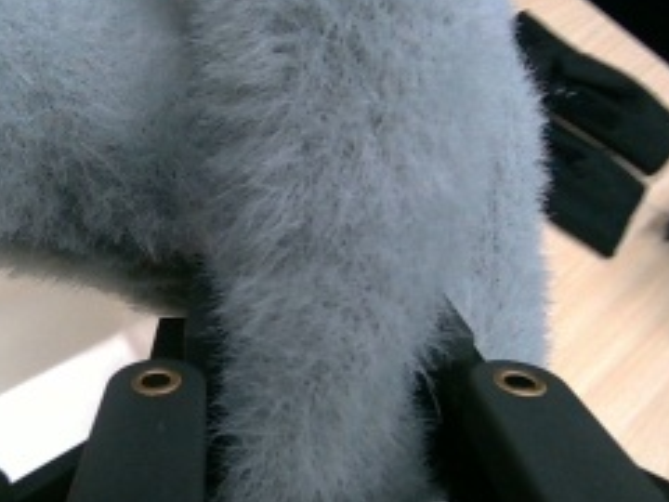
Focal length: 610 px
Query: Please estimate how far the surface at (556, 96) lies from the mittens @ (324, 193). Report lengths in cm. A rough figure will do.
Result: Approx. 51 cm.
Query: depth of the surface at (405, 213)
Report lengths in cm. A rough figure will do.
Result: Approx. 8 cm.
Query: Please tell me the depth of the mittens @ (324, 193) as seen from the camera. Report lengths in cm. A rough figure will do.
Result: Approx. 8 cm.
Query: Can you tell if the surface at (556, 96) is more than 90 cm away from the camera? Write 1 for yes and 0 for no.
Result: 0
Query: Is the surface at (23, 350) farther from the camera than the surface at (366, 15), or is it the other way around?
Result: The surface at (23, 350).
